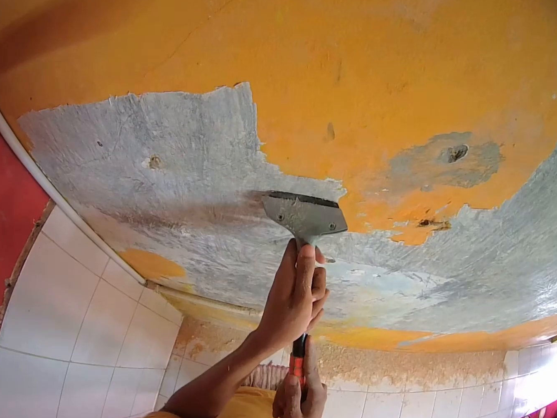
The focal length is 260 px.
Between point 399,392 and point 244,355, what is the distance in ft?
5.388

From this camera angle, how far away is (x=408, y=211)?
28.8cm

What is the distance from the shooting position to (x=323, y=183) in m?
0.281

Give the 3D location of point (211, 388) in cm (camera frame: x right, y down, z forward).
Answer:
(-9.1, 25.0, 28.4)

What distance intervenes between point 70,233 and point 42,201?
12.2cm

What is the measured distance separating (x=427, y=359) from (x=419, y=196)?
1.770m

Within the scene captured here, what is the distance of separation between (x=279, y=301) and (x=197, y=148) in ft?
0.646

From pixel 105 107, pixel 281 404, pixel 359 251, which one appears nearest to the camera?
pixel 105 107

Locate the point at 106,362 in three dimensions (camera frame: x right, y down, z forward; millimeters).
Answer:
(-643, 571, 671)

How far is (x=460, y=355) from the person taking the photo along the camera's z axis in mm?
1358

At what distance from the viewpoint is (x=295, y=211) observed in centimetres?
30.1

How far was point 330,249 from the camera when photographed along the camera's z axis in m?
0.402

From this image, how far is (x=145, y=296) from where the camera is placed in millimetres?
962

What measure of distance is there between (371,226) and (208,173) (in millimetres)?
224

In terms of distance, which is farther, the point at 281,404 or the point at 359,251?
the point at 359,251

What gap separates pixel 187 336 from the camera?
140.4 centimetres

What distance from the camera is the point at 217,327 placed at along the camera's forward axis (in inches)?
57.09

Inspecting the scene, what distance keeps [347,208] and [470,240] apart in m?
0.206

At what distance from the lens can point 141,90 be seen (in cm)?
21.0

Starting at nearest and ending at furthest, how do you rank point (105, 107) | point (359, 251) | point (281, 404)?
point (105, 107) < point (281, 404) < point (359, 251)

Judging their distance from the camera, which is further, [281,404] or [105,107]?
[281,404]

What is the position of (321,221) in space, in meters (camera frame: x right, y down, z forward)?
(0.050, 0.014, 0.297)
